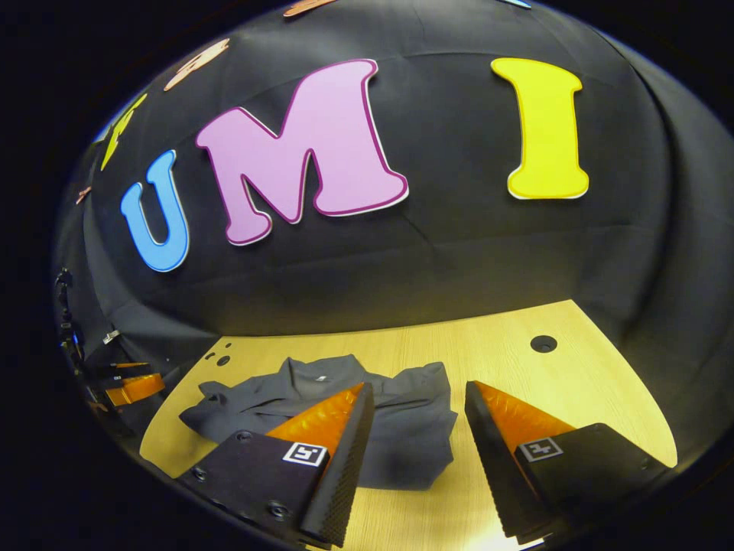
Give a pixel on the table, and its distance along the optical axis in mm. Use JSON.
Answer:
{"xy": [592, 398], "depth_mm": 198}

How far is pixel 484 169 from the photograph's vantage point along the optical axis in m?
0.304

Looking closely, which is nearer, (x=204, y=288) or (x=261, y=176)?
(x=261, y=176)

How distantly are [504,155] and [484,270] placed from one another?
238mm

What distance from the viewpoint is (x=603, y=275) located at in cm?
35.2

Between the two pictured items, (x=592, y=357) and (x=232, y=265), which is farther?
(x=232, y=265)

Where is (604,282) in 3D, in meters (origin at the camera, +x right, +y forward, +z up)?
(0.519, 0.355, -0.012)

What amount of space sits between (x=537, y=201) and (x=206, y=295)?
0.779m

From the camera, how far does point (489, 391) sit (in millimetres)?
111

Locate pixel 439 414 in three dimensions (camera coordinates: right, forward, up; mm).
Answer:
(96, 295, -231)

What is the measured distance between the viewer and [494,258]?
15.64 inches

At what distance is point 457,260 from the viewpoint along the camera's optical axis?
16.24 inches

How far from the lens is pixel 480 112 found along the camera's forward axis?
0.250 meters

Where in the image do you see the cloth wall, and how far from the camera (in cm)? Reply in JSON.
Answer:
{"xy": [455, 260], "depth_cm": 41.3}

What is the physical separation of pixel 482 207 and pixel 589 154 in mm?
239

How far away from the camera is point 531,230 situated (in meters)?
0.349

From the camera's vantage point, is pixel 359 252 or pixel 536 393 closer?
pixel 536 393

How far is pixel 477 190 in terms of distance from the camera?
327 mm

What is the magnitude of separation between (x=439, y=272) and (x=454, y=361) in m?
0.193
